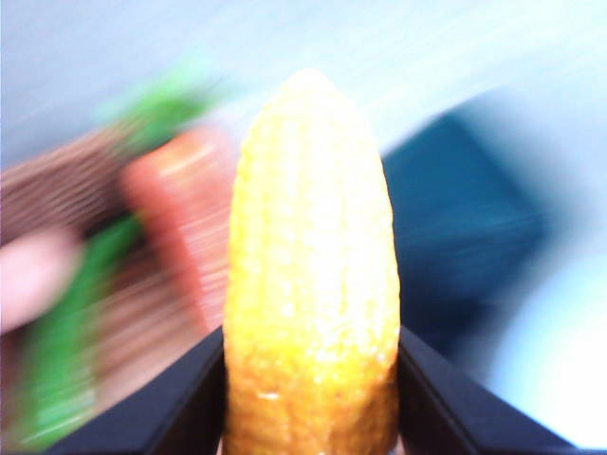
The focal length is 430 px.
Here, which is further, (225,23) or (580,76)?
(580,76)

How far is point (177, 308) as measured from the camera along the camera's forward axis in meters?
0.288

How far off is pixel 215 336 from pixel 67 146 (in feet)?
0.665

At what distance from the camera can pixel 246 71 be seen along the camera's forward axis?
387 mm

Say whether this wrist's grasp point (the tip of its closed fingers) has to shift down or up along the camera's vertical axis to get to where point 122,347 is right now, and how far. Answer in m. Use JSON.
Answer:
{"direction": "down", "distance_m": 0.045}

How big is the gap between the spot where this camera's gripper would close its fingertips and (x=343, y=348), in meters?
0.042

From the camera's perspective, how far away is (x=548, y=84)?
47.1 cm

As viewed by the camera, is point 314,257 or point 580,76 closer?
point 314,257

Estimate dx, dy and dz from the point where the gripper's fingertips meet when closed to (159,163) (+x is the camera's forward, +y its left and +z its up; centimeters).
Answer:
(12.8, 8.9, 6.7)

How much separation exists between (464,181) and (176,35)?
0.943ft

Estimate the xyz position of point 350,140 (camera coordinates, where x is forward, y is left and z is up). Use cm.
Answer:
(10.2, -0.9, 2.1)

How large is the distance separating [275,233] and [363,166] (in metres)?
0.028

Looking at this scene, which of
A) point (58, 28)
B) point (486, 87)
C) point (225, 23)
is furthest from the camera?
point (486, 87)

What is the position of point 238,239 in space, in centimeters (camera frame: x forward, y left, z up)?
(9.3, 1.6, -0.2)

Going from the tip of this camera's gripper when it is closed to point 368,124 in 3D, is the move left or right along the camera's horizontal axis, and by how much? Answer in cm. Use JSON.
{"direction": "right", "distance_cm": 5.2}

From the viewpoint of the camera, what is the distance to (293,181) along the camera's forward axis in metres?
0.093

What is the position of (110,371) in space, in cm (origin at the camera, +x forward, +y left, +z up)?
(26.4, 12.2, -8.7)

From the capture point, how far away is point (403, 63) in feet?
1.420

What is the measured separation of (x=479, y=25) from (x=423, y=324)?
345 mm

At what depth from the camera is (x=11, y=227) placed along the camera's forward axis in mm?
256

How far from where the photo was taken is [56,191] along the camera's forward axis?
0.871 ft

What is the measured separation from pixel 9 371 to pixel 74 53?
9.60 inches

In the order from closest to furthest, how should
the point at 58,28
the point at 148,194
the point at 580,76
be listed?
the point at 148,194, the point at 58,28, the point at 580,76

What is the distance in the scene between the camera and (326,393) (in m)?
0.080

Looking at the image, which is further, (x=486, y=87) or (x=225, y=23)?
(x=486, y=87)

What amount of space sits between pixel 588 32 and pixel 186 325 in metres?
0.560

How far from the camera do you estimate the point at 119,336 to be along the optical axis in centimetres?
27.2
